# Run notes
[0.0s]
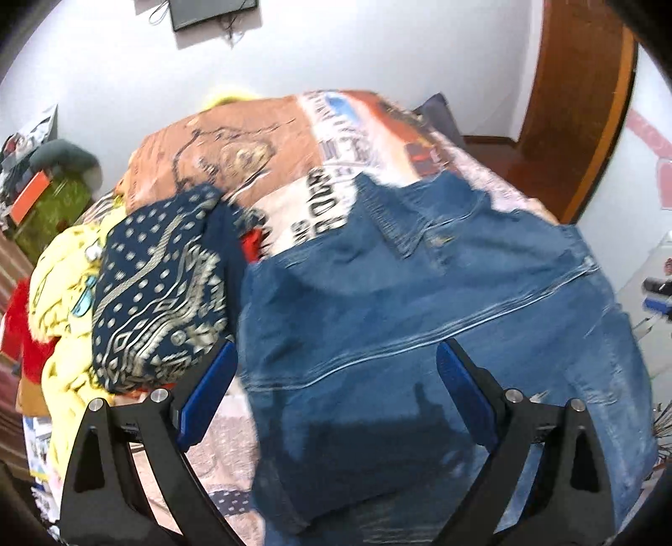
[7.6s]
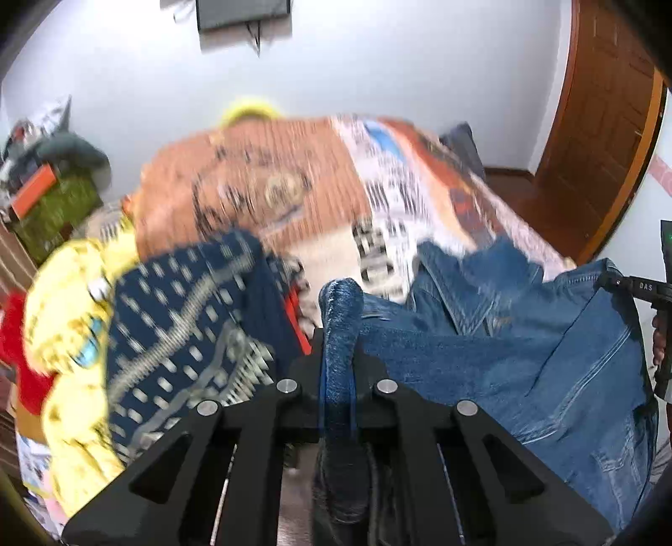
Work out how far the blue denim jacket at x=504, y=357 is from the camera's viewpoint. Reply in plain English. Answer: The distance between the camera and the blue denim jacket at x=504, y=357 comes out to 21.3 cm.
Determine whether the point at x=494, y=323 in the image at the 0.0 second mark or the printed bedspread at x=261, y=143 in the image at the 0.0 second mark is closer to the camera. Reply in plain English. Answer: The point at x=494, y=323 in the image at the 0.0 second mark and the printed bedspread at x=261, y=143 in the image at the 0.0 second mark differ in depth, and the closer of them is the point at x=494, y=323 in the image at the 0.0 second mark.
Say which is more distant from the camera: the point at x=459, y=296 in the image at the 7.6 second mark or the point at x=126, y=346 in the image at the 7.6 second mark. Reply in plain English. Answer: Of the point at x=459, y=296 in the image at the 7.6 second mark and the point at x=126, y=346 in the image at the 7.6 second mark, the more remote from the camera is the point at x=459, y=296 in the image at the 7.6 second mark.
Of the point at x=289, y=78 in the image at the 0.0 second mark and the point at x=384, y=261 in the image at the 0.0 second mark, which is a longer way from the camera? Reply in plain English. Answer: From the camera's viewpoint, the farther of the point at x=289, y=78 in the image at the 0.0 second mark and the point at x=384, y=261 in the image at the 0.0 second mark is the point at x=289, y=78 in the image at the 0.0 second mark.
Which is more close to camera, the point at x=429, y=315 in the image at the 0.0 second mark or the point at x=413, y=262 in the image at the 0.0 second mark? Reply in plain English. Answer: Of the point at x=413, y=262 in the image at the 0.0 second mark and the point at x=429, y=315 in the image at the 0.0 second mark, the one nearer the lens is the point at x=429, y=315 in the image at the 0.0 second mark.
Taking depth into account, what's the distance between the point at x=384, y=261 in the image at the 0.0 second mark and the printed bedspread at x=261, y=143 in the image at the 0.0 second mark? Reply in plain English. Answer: The estimated distance from the printed bedspread at x=261, y=143 in the image at the 0.0 second mark to the point at x=384, y=261 in the image at the 0.0 second mark is 39.7 cm.
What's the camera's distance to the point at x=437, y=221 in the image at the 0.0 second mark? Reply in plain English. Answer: Seen from the camera, the point at x=437, y=221 in the image at the 0.0 second mark lies at a depth of 28.6 cm.
